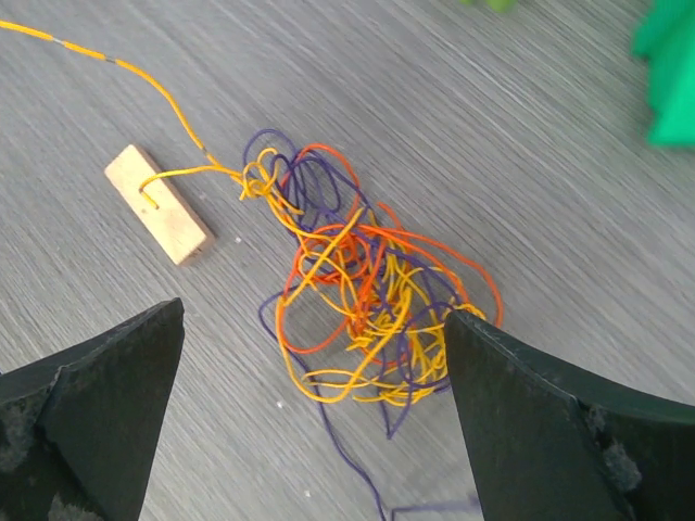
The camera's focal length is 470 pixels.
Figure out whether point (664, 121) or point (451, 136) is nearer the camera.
point (664, 121)

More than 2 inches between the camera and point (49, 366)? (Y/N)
Y

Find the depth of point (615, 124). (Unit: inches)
9.5 inches

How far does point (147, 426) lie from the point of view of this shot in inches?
4.7 inches

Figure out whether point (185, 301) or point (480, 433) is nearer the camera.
point (480, 433)

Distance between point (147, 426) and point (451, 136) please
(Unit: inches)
8.0 inches

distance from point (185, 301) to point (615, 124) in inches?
9.8 inches

